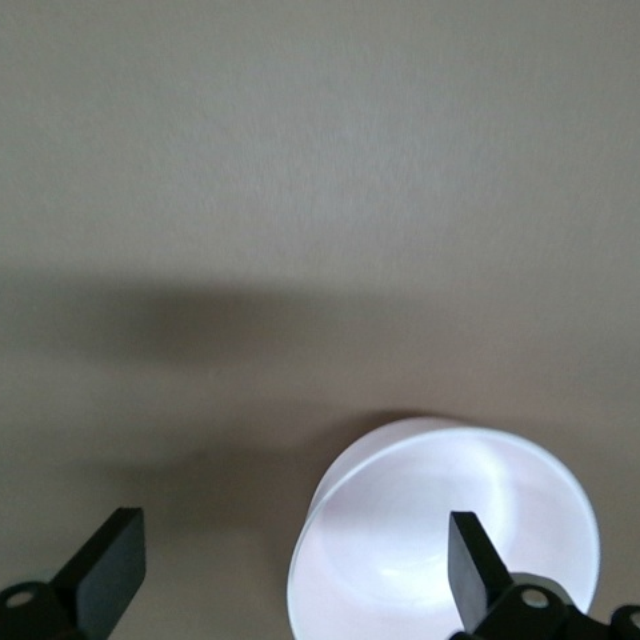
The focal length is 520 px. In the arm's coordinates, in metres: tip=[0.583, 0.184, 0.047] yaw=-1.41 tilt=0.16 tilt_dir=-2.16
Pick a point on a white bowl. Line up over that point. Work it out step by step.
White bowl: pixel (370, 563)
Where the gripper would land: (291, 445)
Error right in the picture ≈ 0.033 m
Error up in the picture ≈ -0.056 m
Picture right, in the arm's axes = (cos(yaw), sin(yaw)) = (cos(-1.41), sin(-1.41)) = (0.160, -0.987)
Picture up, in the arm's axes = (-sin(yaw), cos(yaw)) = (0.987, 0.160)
Move = error right × picture right + error up × picture up = 0.033 × (0.160, -0.987) + (-0.056) × (0.987, 0.160) = (-0.050, -0.042) m
Target = tip + move = (0.583, 0.184) + (-0.050, -0.042) = (0.533, 0.142) m
Distance to move = √((-0.050)² + (-0.042)²) = 0.065 m
Lined up already (within 0.02 m)? 0.065 ≥ 0.02, so no
